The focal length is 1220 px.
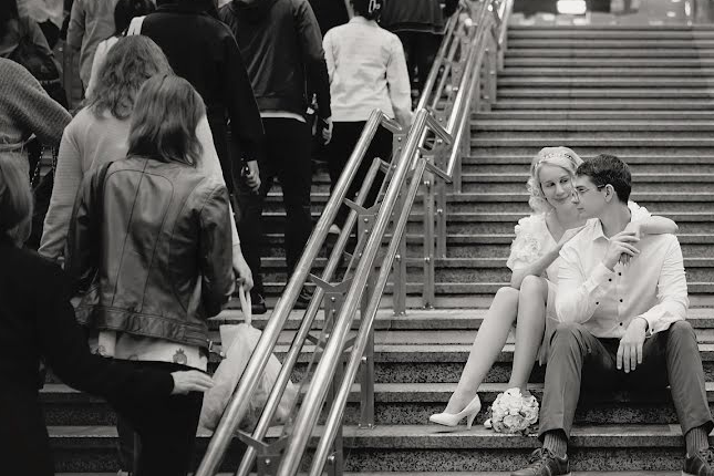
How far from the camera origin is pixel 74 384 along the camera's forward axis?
9.28ft

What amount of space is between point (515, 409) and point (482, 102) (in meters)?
5.03

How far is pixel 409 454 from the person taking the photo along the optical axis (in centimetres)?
462

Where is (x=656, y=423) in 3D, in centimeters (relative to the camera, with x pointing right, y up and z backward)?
(116, -72, -470)

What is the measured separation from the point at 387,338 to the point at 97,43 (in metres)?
2.53

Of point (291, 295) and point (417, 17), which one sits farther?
point (417, 17)

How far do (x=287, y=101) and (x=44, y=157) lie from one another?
279cm

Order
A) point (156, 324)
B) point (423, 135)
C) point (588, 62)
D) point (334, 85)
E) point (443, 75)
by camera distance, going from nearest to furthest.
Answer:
point (156, 324) < point (423, 135) < point (334, 85) < point (443, 75) < point (588, 62)

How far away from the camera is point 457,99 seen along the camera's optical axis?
7180 mm

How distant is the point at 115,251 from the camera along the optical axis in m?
3.39

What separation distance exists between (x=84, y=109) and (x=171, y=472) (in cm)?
134

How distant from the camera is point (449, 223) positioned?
7.04m

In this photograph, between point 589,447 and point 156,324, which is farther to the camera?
point 589,447

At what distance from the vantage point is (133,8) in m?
5.79

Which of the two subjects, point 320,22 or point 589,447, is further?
point 320,22

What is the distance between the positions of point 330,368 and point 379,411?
114 centimetres

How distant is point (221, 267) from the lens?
11.1 ft

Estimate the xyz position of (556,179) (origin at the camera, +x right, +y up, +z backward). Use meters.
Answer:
(0.85, 0.25, -5.16)

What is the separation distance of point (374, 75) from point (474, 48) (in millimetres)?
1544

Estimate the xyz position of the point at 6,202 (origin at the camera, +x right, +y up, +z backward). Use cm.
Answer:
(-77, 8, -272)

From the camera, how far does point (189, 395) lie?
332 centimetres

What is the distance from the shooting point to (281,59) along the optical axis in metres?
6.00

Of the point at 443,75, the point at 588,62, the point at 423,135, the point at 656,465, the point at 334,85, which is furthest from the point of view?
the point at 588,62
